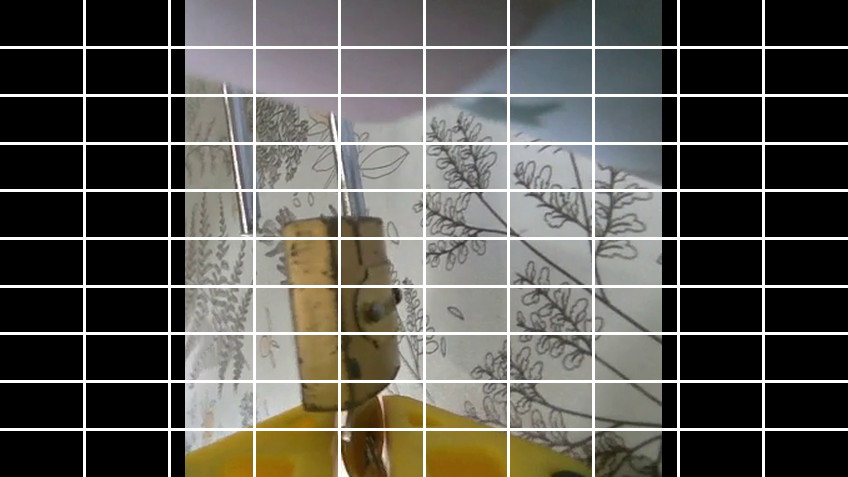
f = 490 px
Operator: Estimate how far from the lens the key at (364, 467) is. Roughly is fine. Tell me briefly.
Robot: It's 0.08 meters away.
